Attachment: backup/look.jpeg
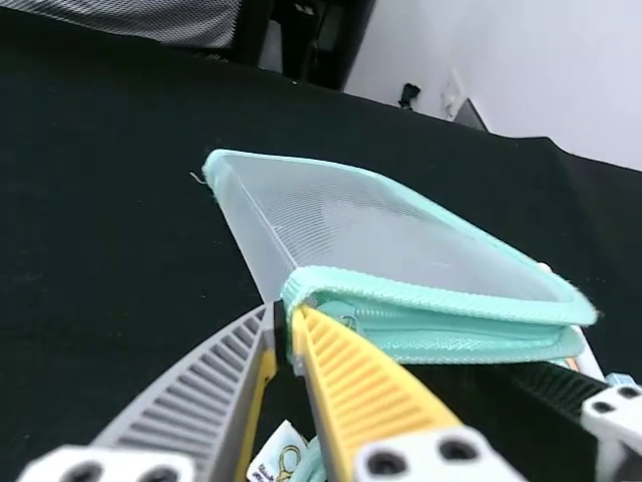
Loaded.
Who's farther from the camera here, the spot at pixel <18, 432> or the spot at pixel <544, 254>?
spot at pixel <544, 254>
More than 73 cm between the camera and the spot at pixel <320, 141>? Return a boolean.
False
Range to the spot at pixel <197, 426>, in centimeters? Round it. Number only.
8
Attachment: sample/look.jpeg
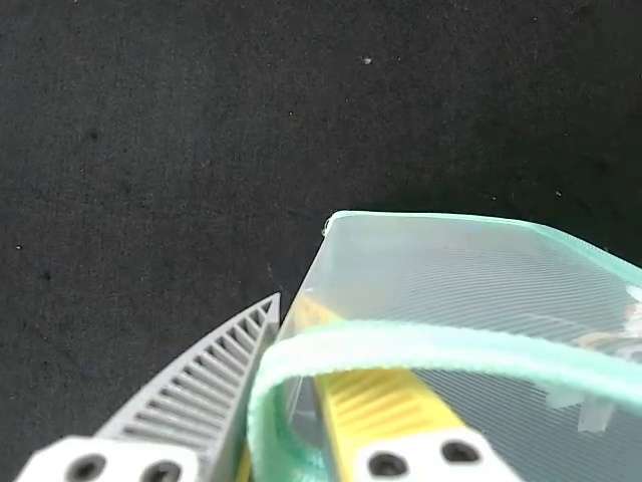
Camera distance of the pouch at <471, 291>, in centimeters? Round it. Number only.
20
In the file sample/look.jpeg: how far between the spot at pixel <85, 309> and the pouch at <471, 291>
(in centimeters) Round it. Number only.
19
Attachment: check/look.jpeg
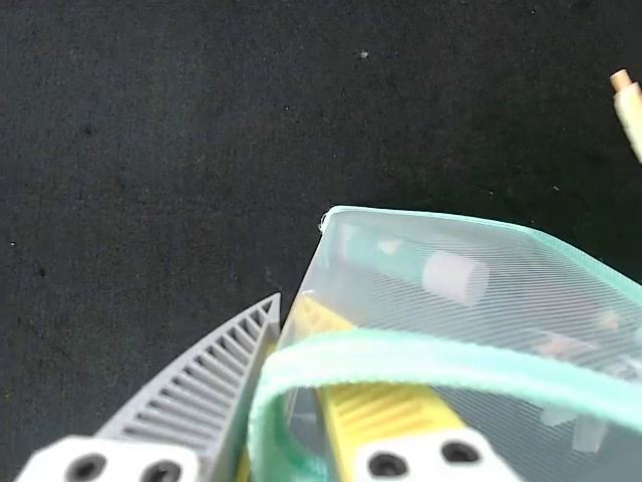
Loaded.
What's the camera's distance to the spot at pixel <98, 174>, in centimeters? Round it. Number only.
23
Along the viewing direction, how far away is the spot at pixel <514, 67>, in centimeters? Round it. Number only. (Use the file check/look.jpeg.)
22
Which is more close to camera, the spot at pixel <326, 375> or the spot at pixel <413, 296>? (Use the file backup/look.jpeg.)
spot at pixel <326, 375>
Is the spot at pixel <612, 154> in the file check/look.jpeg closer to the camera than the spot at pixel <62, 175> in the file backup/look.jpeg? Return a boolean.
True
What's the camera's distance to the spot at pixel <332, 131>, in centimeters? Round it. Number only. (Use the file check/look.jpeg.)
22
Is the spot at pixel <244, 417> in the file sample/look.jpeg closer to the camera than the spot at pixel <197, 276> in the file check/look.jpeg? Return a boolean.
True
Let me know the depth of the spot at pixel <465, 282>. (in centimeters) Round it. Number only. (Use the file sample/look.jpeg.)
21
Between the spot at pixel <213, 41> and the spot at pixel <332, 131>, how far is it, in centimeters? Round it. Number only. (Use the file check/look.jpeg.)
7
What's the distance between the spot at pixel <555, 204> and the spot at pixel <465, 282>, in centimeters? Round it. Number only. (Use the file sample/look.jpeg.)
6
